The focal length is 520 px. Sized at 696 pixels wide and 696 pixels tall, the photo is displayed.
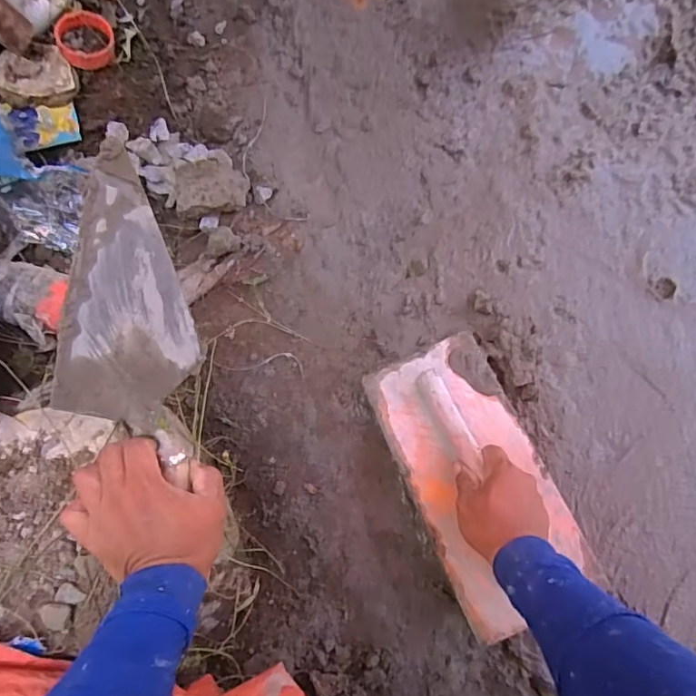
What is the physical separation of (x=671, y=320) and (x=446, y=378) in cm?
29.1

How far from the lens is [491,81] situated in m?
0.781

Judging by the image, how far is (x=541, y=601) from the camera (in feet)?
1.440

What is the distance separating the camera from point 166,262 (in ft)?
1.478

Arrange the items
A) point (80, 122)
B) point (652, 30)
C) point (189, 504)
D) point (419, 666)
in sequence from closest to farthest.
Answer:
point (189, 504) → point (419, 666) → point (80, 122) → point (652, 30)

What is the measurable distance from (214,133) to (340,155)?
0.179 metres

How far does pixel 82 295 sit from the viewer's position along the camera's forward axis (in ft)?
1.318

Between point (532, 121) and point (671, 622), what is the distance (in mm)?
653

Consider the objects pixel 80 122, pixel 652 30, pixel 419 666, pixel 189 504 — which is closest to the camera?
pixel 189 504

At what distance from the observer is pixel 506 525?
513 mm

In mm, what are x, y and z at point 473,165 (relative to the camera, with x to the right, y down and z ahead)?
(164, -240, 734)

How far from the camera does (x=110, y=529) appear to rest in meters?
0.409

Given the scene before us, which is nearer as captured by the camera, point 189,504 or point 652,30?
point 189,504

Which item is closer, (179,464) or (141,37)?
(179,464)

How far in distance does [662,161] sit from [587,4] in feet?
0.899

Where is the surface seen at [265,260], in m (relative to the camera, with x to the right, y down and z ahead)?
(-0.115, -0.118, 0.724)

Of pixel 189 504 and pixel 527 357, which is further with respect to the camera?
pixel 527 357

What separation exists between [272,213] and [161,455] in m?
0.411

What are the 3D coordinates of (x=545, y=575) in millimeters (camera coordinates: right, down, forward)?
(170, 197, 452)

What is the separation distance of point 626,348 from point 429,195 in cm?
31.7

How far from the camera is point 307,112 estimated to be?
771 mm

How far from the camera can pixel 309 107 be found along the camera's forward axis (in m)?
0.771

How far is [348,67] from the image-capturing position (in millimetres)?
771
